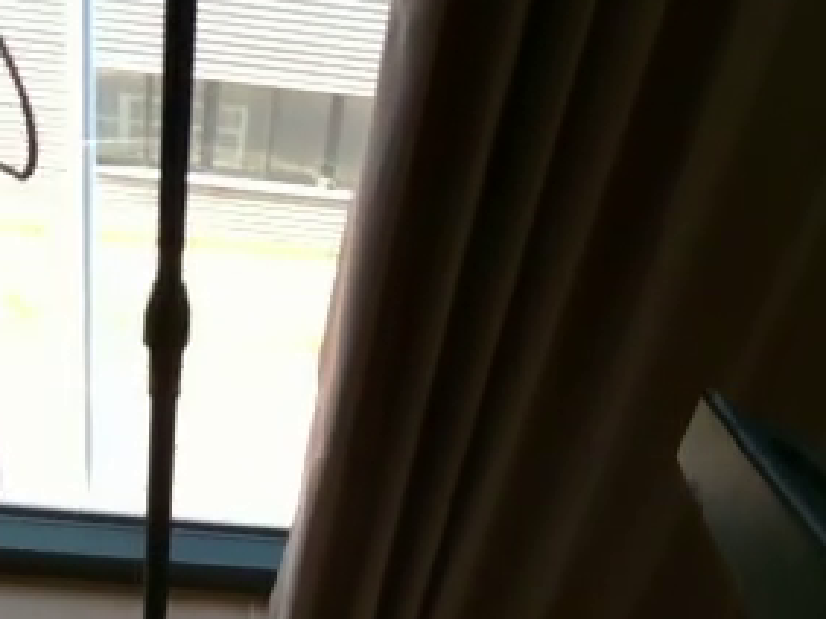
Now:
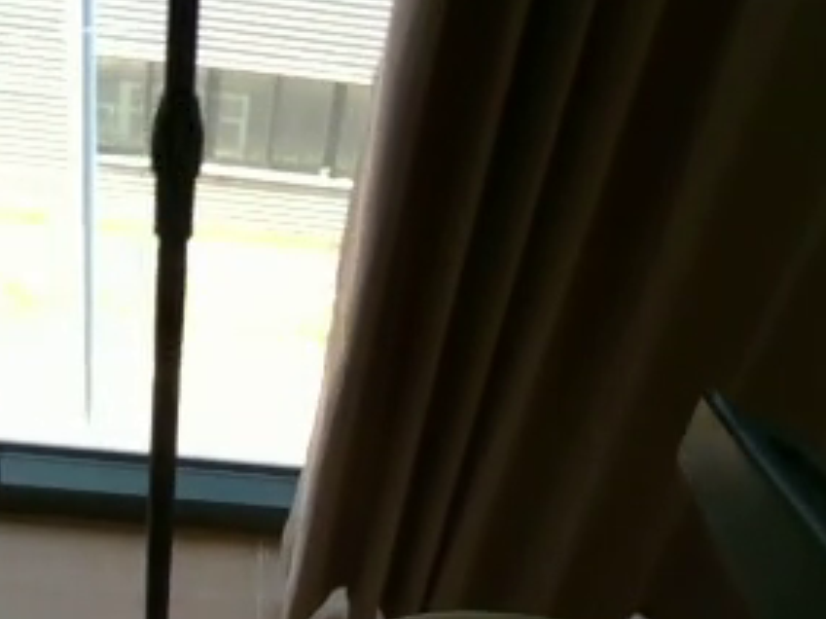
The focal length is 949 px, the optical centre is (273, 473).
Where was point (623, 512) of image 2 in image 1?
[595, 560]
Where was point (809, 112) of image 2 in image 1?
[800, 219]
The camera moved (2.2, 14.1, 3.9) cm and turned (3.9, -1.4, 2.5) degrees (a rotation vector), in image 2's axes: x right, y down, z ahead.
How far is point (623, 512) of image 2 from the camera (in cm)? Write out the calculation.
Match in image 1: (595, 560)
Lens distortion: small
With the camera's turn undone = (595, 560) rotated by (-3.9, 1.4, -2.5) degrees = (629, 612)
Disparity in y = 612 - 512 = 100 px
Pixels from centre = 612 - 473 = 139 px
Depth = (focal length * move down - pixels from centre * move ahead) / disparity = (949 * 14.1 - 139 * 3.9) / 100 = (13380.9 - 542.1) / 100 = 12838.8 / 100 = 128.4 cm
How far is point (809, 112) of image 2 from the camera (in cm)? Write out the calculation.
Match in image 1: (800, 219)
Lens distortion: small
With the camera's turn undone = (800, 219) rotated by (-3.9, 1.4, -2.5) degrees = (811, 261)
Disparity in y = 261 - 112 = 149 px
Pixels from centre = 261 - 473 = -212 px
Depth = (focal length * move down - pixels from centre * move ahead) / disparity = (949 * 14.1 - (-212) * 3.9) / 149 = (13380.9 - (-826.8)) / 149 = 14207.7 / 149 = 95.4 cm
